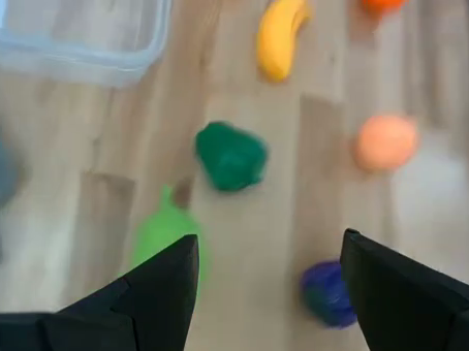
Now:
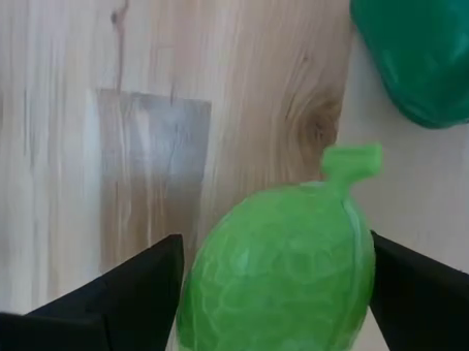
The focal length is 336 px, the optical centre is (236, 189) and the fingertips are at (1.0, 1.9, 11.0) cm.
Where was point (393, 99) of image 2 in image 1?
[213, 181]
